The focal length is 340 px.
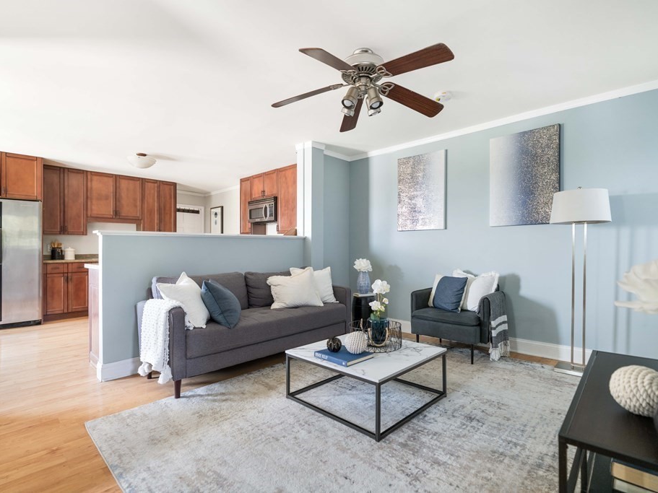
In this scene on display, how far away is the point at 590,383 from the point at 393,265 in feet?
10.6

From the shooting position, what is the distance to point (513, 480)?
5.43 feet

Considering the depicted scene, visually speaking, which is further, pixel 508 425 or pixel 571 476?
pixel 508 425

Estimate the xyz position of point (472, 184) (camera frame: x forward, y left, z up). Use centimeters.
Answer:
(401, -166, 72)

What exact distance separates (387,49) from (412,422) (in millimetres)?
2505

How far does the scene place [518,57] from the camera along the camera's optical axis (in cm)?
252

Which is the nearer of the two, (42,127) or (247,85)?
(247,85)

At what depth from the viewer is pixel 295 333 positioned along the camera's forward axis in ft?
10.8

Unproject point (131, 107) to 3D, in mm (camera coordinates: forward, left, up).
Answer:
(3305, 1930, 1363)

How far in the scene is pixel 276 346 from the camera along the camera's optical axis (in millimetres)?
3145

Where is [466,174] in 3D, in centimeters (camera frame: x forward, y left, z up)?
(405, -160, 85)

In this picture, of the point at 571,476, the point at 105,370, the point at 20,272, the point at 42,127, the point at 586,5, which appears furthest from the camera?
the point at 20,272

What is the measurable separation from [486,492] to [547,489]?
0.96ft

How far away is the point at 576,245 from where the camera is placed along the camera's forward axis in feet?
10.9

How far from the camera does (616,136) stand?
10.3ft

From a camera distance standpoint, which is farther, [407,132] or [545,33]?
[407,132]

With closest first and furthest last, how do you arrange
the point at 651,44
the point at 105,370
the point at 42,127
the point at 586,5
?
the point at 586,5, the point at 651,44, the point at 105,370, the point at 42,127

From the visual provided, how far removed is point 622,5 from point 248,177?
17.6ft

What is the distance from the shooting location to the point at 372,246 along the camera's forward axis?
5.01m

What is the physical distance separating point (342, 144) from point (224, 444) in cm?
374

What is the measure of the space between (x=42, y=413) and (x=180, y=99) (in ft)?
8.91

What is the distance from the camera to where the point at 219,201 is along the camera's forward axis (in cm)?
794

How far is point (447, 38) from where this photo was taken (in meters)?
2.28
